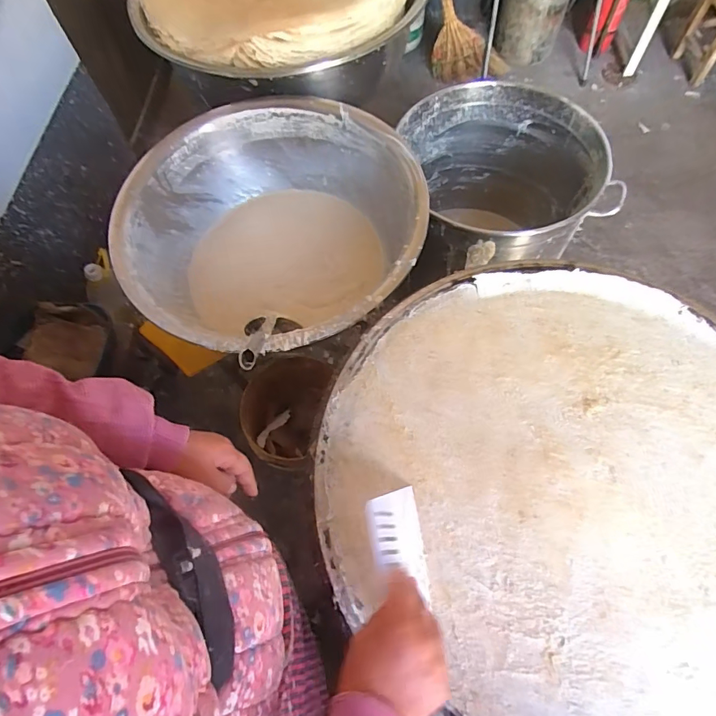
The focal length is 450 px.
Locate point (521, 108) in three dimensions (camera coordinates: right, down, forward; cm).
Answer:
(44.9, -68.5, 122.3)

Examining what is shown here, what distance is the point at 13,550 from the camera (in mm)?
168

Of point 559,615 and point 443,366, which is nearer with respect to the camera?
point 559,615

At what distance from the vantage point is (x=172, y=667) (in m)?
0.20

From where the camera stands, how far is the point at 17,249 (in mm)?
1106

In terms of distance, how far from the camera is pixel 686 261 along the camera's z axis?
5.011 ft

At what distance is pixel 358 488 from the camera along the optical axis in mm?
543

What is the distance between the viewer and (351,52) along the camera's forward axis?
0.90m

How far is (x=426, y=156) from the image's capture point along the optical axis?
1363 mm

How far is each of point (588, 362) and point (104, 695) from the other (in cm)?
60.1

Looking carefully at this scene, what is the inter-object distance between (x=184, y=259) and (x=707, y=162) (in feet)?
6.51

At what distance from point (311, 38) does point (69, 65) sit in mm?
857

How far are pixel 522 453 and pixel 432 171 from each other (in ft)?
3.74

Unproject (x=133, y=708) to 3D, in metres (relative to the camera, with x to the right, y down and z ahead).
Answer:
(-0.087, 0.136, 0.173)

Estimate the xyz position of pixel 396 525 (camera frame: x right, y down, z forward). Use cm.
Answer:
(4.0, 17.4, 46.3)

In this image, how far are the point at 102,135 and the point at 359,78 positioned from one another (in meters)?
0.94

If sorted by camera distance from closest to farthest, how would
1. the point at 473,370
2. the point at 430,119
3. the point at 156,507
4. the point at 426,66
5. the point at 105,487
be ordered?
the point at 105,487
the point at 156,507
the point at 473,370
the point at 430,119
the point at 426,66

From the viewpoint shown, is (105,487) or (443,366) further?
(443,366)

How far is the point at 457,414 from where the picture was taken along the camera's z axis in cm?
57.0

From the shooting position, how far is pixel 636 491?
517 mm

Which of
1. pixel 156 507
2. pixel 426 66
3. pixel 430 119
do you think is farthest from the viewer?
pixel 426 66

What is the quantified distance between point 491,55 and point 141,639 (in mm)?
2339

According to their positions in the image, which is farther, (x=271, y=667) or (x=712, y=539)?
(x=712, y=539)
